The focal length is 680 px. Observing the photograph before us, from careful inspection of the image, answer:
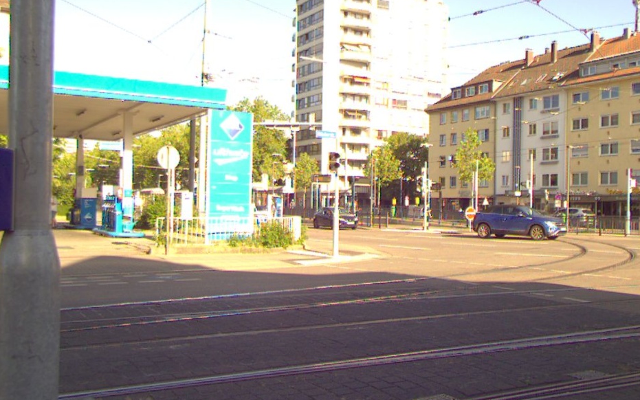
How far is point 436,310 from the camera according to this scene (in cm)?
830

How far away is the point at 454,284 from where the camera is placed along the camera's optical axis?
11.3 meters

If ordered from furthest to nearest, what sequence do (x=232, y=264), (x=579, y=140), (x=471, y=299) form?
(x=579, y=140) → (x=232, y=264) → (x=471, y=299)

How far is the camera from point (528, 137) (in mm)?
76747

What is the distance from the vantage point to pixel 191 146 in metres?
34.1

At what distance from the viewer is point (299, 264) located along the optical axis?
50.4 feet

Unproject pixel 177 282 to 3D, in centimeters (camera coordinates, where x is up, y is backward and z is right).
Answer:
(-134, -1137, -239)

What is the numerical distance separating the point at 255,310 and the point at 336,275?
14.8 feet

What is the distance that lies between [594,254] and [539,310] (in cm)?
1060

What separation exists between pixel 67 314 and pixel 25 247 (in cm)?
1080

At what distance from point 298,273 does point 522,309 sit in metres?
5.33

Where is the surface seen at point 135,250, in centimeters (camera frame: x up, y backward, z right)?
(-124, -1731, -474)

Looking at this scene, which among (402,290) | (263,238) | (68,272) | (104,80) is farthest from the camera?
(104,80)

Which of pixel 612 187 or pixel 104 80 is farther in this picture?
pixel 612 187

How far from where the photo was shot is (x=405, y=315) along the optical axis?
26.4 feet

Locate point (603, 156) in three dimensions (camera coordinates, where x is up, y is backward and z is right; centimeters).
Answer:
(421, -6825, 2856)

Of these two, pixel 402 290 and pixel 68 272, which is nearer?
pixel 402 290

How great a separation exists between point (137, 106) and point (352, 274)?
16.1m

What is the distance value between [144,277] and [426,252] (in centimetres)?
926

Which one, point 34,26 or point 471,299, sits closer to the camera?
point 34,26

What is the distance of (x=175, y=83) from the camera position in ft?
76.7

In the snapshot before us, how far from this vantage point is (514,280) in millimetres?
11890

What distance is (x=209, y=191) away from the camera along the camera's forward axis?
19.7 metres
